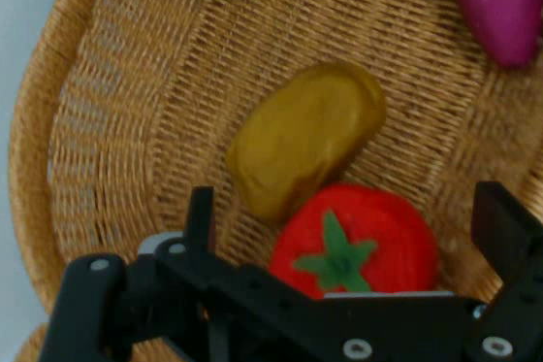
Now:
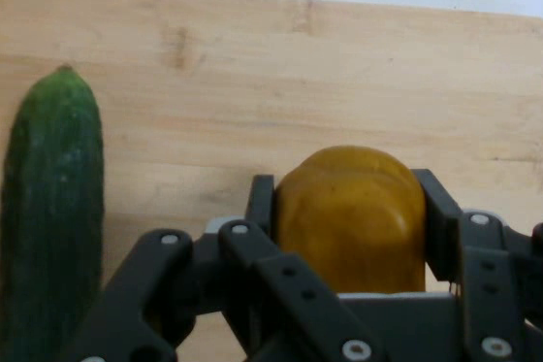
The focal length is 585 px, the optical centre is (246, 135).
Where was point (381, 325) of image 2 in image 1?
on the gripper
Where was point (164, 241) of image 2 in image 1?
on the gripper
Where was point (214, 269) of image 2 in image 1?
moved
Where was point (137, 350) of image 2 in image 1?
on the gripper
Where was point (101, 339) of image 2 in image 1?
on the gripper
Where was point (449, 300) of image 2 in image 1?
on the gripper
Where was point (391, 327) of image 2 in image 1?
on the gripper
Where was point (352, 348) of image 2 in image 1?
on the gripper
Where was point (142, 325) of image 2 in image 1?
on the gripper
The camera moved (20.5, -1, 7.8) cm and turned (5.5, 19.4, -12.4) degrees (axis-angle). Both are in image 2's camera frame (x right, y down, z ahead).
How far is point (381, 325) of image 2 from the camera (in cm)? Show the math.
Match in image 1: it moves with the camera, so can't triangulate
Estimated depth ≈ 11.0 cm
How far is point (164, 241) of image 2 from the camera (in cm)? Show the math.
Match in image 1: it moves with the camera, so can't triangulate
Estimated depth ≈ 13.9 cm
